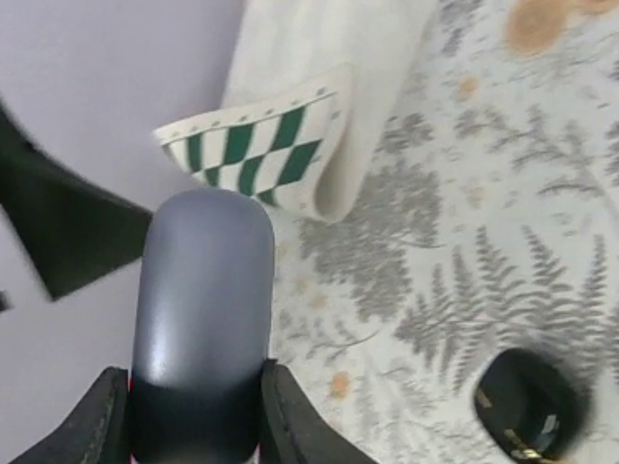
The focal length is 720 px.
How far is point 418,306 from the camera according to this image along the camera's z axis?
43.7cm

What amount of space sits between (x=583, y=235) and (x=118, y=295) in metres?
0.571

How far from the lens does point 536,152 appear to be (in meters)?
0.385

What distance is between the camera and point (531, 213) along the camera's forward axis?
38.0 cm

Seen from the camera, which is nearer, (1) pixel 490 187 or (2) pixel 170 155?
(1) pixel 490 187

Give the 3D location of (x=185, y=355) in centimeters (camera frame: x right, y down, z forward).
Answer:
(-2.3, 2.3, 13.0)

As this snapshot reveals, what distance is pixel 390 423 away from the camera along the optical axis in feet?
1.444

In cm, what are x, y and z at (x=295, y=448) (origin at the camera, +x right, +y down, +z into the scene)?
(-0.2, 2.9, 9.5)

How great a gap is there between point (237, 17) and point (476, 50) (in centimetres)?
44.2

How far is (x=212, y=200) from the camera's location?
0.467ft

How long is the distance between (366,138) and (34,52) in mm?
397

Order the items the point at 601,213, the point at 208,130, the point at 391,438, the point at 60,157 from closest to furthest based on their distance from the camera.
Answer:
the point at 601,213 → the point at 391,438 → the point at 208,130 → the point at 60,157

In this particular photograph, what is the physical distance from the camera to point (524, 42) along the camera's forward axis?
1.327ft

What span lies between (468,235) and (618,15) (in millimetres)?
126

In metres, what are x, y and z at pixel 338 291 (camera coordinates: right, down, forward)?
(0.019, 0.043, 0.512)

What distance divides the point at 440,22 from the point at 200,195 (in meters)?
0.357

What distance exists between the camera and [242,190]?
2.009ft

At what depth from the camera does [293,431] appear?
0.101 meters

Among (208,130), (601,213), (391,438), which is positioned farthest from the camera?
(208,130)

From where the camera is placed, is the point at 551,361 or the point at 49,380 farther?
the point at 49,380

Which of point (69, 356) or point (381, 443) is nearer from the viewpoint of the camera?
point (381, 443)

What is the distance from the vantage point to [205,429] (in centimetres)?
13.0

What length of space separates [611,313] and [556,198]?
0.064 m
